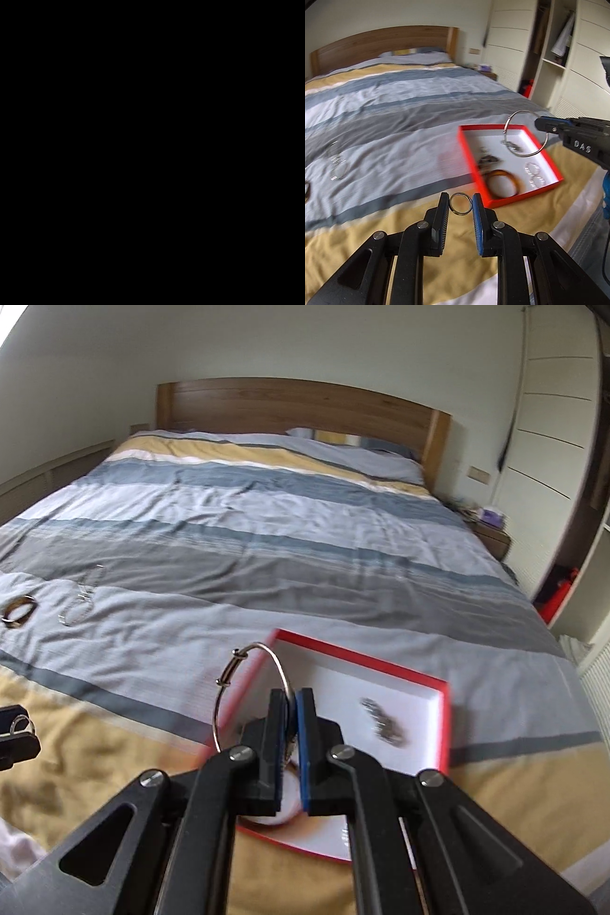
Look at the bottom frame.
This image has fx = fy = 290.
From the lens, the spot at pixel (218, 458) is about 116 centimeters away.
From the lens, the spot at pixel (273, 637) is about 31 centimeters away.
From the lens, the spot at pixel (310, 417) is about 144 centimeters away.
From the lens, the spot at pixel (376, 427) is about 143 centimeters away.
